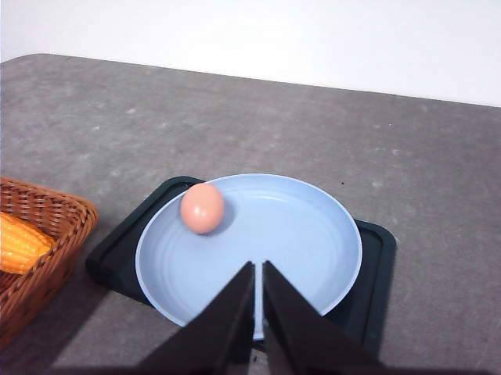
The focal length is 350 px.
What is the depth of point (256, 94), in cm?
64.3
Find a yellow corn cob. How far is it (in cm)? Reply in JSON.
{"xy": [18, 241], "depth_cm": 29.3}
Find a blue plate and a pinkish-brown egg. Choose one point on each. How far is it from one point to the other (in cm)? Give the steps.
Blue plate: pixel (297, 233), depth ≈ 35.0 cm
Pinkish-brown egg: pixel (203, 208), depth ≈ 33.7 cm
Difference in the image plane ≈ 9.5 cm
Depth difference = 35.0 - 33.7 = 1.3 cm
Total distance = √(difference in the image plane² + depth difference²) = √(9.5² + 1.3²) = 9.6 cm
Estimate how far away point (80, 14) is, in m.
0.76
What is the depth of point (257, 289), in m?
0.10
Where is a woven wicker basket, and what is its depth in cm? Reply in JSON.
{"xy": [43, 233], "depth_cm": 31.2}
